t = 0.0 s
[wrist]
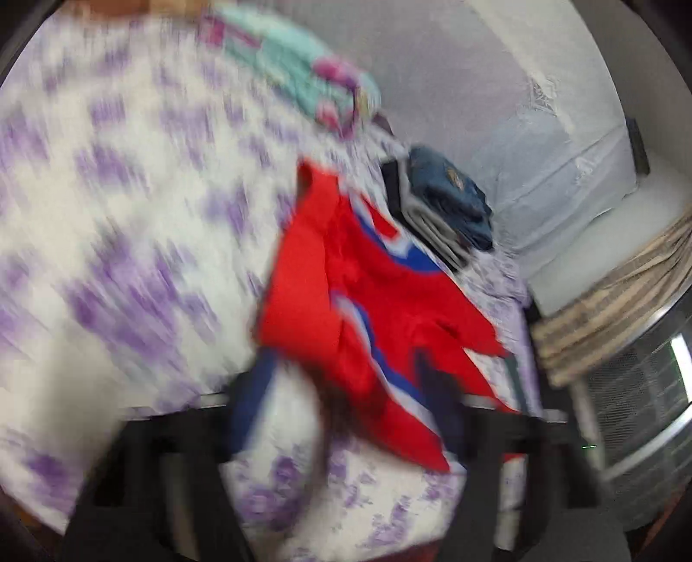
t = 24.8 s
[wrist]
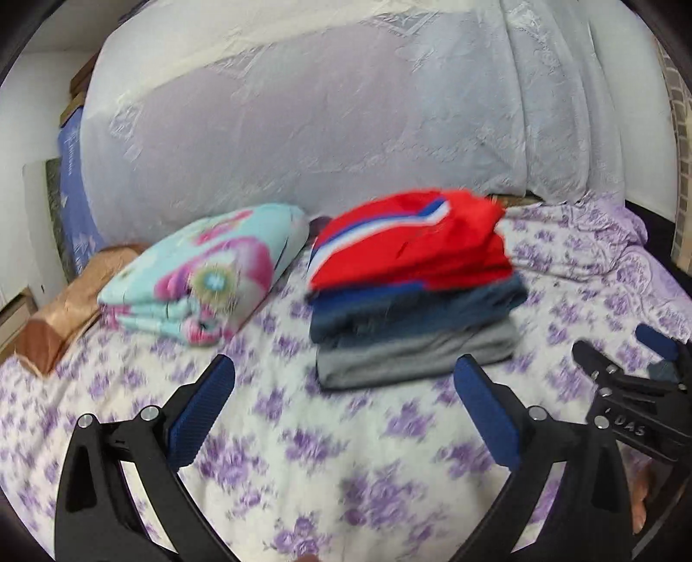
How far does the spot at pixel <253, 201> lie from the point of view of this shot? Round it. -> The camera sees the spot at pixel <253, 201> at a depth of 71 centimetres.
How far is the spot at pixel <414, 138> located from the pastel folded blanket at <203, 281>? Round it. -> Between the spot at pixel <414, 138> and the pastel folded blanket at <203, 281>, the distance is 55 centimetres.
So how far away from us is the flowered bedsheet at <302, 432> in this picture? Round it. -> The flowered bedsheet at <302, 432> lies at roughly 26 centimetres from the camera.
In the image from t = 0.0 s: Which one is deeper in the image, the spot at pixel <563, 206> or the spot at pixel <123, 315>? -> For the spot at pixel <123, 315> versus the spot at pixel <563, 206>, the deeper object is the spot at pixel <563, 206>.
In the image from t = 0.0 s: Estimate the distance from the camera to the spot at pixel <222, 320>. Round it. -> Along the camera's viewing axis, the spot at pixel <222, 320> is 12 centimetres out.
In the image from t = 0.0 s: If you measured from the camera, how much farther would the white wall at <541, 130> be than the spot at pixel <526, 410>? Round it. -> The white wall at <541, 130> is farther from the camera than the spot at pixel <526, 410> by 9 centimetres.
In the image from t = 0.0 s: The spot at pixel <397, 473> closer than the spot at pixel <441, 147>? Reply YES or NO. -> YES.
